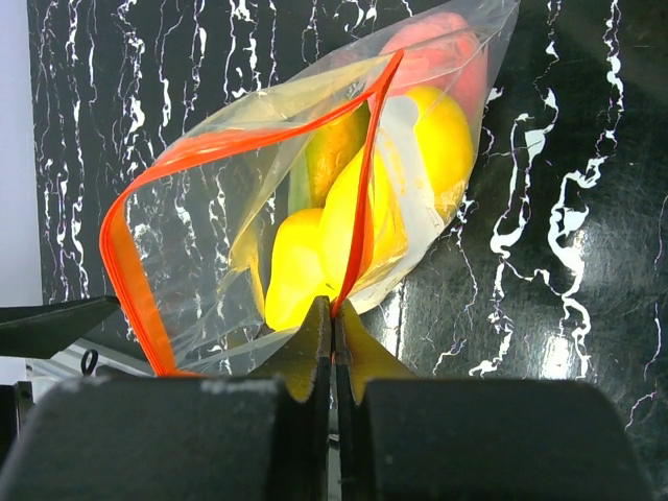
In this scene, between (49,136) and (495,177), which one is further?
(49,136)

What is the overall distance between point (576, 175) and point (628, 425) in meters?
0.179

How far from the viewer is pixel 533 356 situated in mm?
308

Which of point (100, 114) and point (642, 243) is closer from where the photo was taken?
point (642, 243)

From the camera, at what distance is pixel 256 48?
0.398 meters

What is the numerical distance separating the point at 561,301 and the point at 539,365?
0.053 m

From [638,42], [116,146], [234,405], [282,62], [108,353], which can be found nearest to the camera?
[234,405]

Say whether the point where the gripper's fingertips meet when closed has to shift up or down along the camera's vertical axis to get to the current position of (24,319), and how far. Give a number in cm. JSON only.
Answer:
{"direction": "down", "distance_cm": 2.0}

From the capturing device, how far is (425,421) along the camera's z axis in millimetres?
31

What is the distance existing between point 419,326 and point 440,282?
0.142ft

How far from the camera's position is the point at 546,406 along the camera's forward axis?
0.032m

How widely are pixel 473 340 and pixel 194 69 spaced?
39.3 cm

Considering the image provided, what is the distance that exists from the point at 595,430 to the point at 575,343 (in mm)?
308

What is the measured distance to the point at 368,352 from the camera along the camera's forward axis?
9.3 cm

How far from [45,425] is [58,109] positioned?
26.96 inches

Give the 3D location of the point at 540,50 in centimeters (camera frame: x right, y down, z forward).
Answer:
(14.2, -14.4, 28.5)

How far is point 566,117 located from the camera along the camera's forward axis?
282mm

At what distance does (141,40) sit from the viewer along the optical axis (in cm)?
47.4

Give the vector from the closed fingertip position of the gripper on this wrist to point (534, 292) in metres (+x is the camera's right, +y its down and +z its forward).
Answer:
(0.148, 0.009, 0.154)

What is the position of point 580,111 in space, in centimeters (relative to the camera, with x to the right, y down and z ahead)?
(16.6, -9.9, 27.7)

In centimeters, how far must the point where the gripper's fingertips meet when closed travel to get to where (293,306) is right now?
11.7

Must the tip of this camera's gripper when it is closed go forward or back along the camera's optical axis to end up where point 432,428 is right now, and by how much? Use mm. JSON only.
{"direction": "back", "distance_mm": 118}

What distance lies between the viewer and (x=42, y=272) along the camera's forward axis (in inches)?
24.91

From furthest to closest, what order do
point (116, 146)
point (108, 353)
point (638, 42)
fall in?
1. point (108, 353)
2. point (116, 146)
3. point (638, 42)

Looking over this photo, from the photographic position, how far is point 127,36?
0.484 meters

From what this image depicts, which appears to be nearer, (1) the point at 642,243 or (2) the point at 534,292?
(1) the point at 642,243

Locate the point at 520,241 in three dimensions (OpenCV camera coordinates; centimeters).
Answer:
(13.6, -1.0, 30.4)
